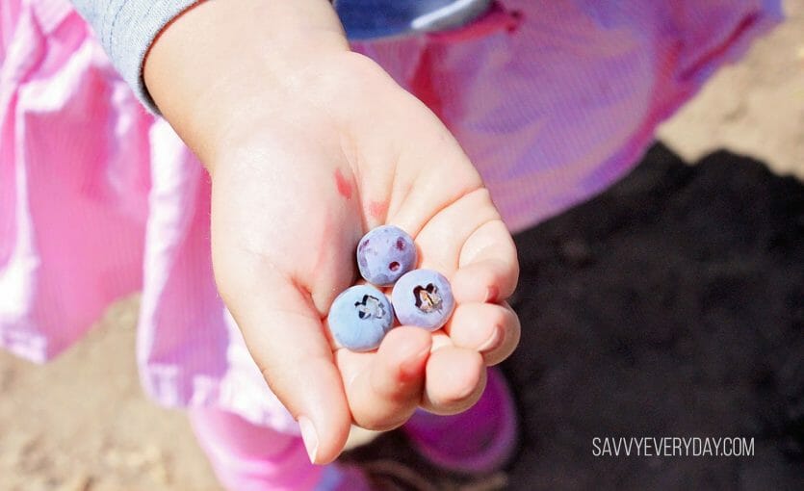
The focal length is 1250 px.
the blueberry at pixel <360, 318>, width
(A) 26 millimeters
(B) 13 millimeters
(B)
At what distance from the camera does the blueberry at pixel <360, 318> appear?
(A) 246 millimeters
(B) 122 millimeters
(A)
